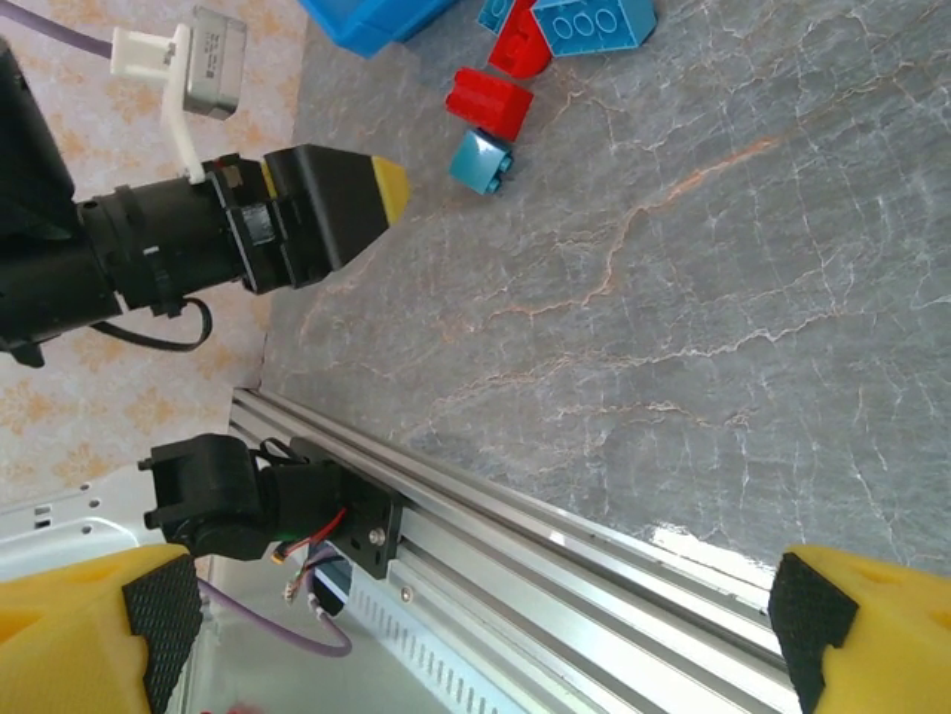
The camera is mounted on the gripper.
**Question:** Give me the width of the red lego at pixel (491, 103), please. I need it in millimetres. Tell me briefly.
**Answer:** For the red lego at pixel (491, 103), the width is 33 mm.

